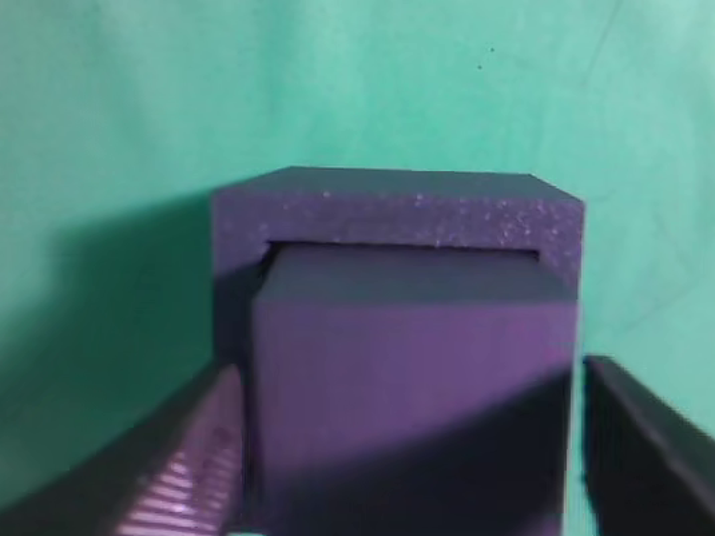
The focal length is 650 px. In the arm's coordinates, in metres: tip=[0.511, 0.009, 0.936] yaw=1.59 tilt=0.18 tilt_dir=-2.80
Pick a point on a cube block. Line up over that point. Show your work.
Cube block: pixel (412, 357)
Going straight down, the gripper lands at: (408, 348)
Gap right in the image ≈ 0.002 m
Gap up in the image ≈ 0.006 m
Image right, in the arm's axes = (cos(yaw), sin(yaw)) = (cos(1.59), sin(1.59)) = (-0.019, 1.000)
Image up, in the arm's axes = (-sin(yaw), cos(yaw)) = (-1.000, -0.019)
Move = gap right × image right + gap up × image up = 0.002 × (-0.019, 1.000) + 0.006 × (-1.000, -0.019) = (-0.006, 0.002) m
Target = tip + move = (0.511, 0.009) + (-0.006, 0.002) = (0.505, 0.011) m
Length of the move = √((-0.006)² + 0.002²) = 0.006 m
Lined up already (within 0.02 m)? 0.006 < 0.02, so yes
